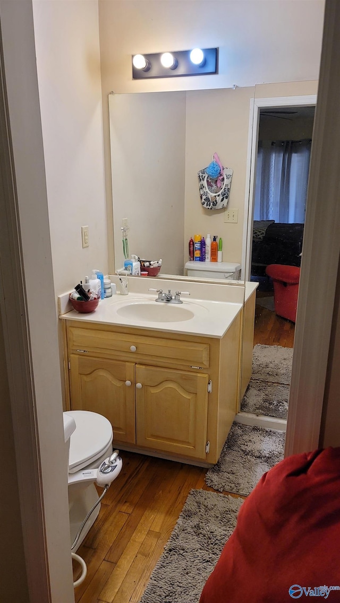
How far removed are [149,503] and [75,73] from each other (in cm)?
210

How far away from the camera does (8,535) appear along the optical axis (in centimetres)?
120

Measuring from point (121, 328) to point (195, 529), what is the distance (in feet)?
3.10

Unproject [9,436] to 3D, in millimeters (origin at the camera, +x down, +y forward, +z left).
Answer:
(344, 1121, 408)

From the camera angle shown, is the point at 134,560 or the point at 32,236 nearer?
the point at 32,236

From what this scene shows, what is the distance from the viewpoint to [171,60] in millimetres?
2252

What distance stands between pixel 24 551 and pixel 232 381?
56.0 inches

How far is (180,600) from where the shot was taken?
5.01 feet

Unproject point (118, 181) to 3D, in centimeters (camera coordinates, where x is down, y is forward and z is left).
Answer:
(-70, 255, 30)

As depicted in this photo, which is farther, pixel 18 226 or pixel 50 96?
pixel 50 96

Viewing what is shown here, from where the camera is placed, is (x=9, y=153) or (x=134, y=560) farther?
(x=134, y=560)

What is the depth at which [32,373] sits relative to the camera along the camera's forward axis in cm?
105

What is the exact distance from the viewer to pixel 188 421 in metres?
2.13

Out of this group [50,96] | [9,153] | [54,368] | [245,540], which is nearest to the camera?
[245,540]

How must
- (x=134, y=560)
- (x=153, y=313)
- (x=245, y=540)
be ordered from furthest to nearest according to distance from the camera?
(x=153, y=313) > (x=134, y=560) > (x=245, y=540)

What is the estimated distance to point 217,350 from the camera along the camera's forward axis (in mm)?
1994

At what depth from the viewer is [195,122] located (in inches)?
91.7

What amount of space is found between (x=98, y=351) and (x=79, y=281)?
0.43 meters

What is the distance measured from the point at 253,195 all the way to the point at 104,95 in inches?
40.0

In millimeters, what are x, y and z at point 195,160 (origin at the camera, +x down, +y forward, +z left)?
(-763, 2375, -136)

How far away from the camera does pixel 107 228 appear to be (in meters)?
2.63

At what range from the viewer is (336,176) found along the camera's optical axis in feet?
2.46

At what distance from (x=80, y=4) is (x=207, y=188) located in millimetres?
1096
